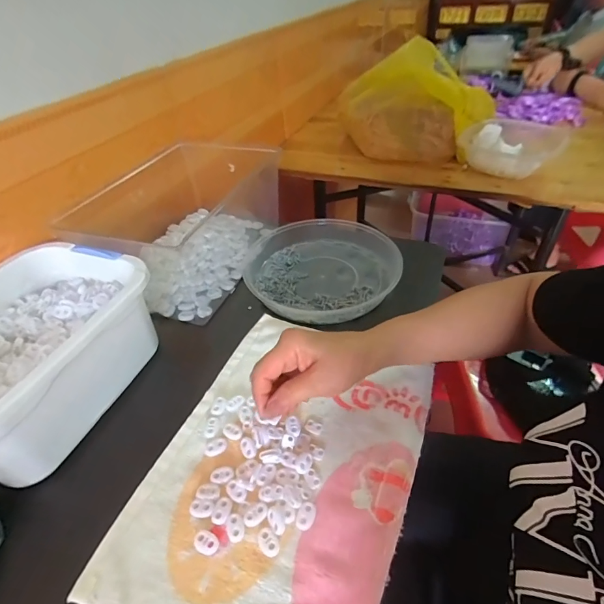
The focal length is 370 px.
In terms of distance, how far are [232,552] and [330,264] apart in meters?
0.41

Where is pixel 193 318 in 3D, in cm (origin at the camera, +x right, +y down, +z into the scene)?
(-15.3, 2.4, 52.5)

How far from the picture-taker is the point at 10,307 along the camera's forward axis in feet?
1.47

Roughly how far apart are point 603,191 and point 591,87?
67.8cm

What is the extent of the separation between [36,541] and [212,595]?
201mm

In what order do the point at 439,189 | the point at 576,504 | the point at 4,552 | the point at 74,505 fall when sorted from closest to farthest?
the point at 576,504 < the point at 4,552 < the point at 74,505 < the point at 439,189

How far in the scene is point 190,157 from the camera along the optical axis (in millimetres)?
657

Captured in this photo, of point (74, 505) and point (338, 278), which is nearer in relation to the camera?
point (74, 505)

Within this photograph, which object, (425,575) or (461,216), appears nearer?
(425,575)

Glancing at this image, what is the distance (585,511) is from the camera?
0.23 meters

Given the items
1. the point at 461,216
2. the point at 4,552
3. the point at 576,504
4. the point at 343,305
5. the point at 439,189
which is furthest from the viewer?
the point at 461,216

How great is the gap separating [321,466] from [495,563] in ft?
0.80

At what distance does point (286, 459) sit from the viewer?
0.36 meters

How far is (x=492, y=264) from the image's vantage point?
1.83 metres

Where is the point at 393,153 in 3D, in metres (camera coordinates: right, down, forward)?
(0.233, -0.376, 0.924)

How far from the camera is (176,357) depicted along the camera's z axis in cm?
50.3

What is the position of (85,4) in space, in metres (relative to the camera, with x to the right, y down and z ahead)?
(-0.413, -0.568, 0.709)

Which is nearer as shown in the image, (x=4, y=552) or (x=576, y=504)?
(x=576, y=504)

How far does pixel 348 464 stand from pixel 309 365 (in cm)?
11.2

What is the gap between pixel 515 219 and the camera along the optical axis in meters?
1.14

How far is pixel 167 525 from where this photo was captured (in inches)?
13.12

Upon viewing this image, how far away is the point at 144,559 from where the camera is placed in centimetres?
31.5

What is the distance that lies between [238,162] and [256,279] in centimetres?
22.5
